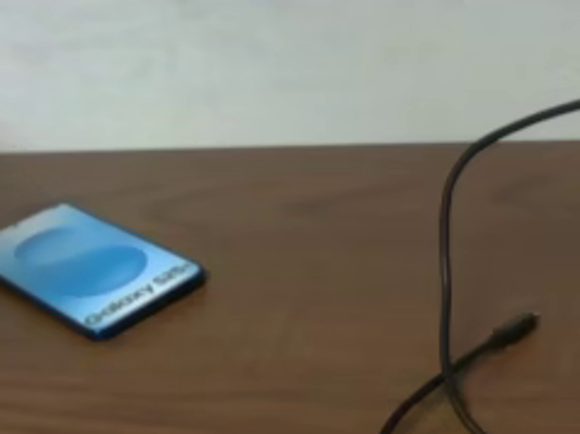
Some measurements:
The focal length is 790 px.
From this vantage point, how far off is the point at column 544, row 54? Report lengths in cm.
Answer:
55.6 cm
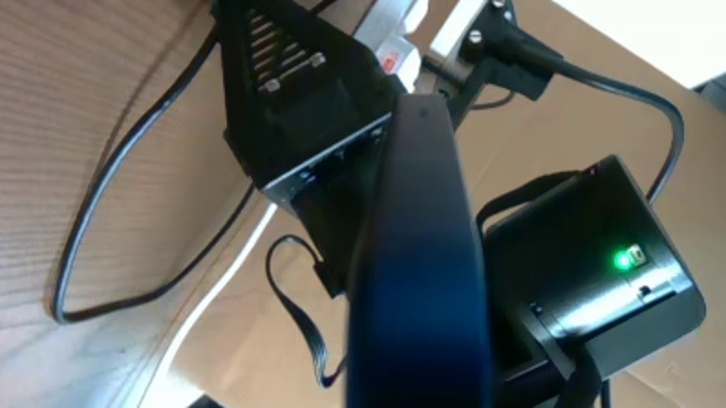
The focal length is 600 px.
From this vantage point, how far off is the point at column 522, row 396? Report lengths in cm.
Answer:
22.1 cm
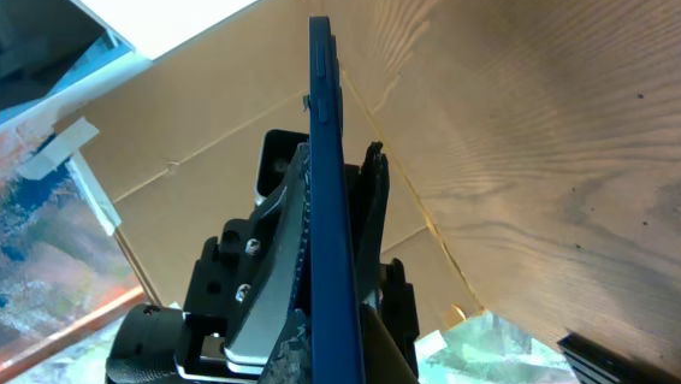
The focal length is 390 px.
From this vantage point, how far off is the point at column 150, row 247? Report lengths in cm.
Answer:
79.2 cm
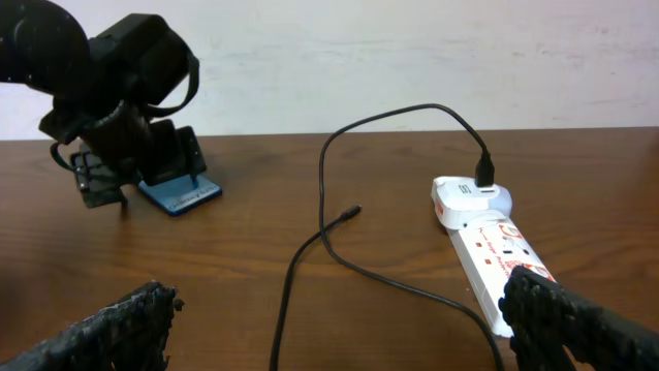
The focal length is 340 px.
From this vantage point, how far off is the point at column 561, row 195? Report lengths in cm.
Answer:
42.0 cm
